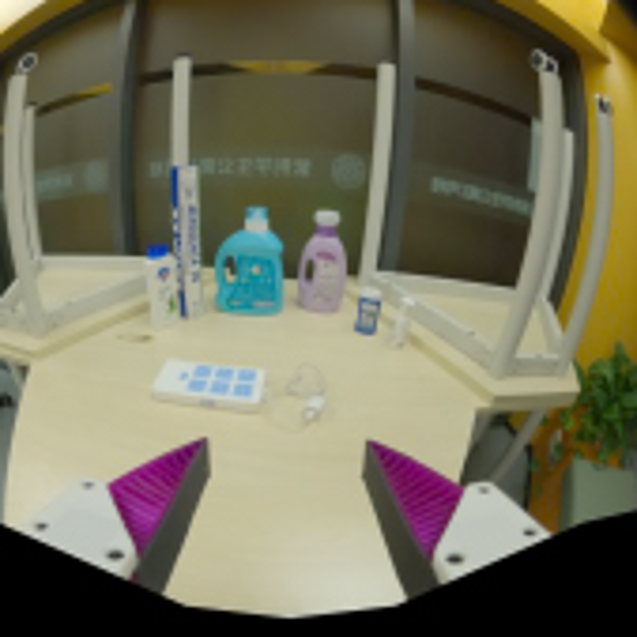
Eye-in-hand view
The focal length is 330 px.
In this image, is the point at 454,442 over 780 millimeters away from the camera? No.
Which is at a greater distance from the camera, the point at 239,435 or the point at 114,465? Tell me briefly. The point at 239,435, I'd say.
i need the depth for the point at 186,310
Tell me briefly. 811 millimeters or so.
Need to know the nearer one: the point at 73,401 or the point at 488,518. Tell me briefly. The point at 488,518 is closer to the camera.
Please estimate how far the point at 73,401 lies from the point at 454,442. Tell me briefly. About 713 millimeters.
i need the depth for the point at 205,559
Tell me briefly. About 301 millimeters from the camera.
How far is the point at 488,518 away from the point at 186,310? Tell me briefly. About 836 millimeters.
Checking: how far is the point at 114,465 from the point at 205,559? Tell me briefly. 211 millimeters or so.
